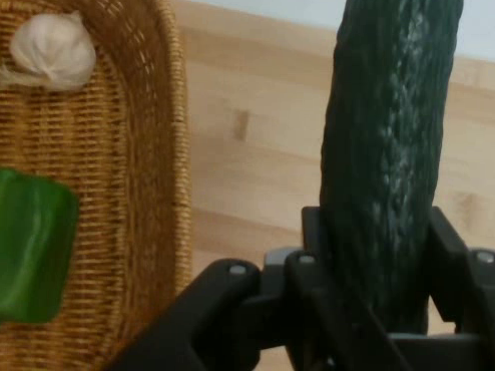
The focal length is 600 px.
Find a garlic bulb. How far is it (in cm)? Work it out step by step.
Location: (52, 49)
Edge pixels: (10, 55), (94, 50)
Size in pixels = sqrt((94 - 10)**2 + (55 - 50)**2) = 84 px
True size ~ 5.0 cm
Distance from the camera = focal length * true size / size in pixels = 600 * 5.0 / 84 = 35.7 cm
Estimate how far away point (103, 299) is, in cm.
36.6
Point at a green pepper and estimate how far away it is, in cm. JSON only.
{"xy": [6, 246], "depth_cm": 32.3}
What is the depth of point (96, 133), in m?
0.394
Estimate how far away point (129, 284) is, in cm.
36.5
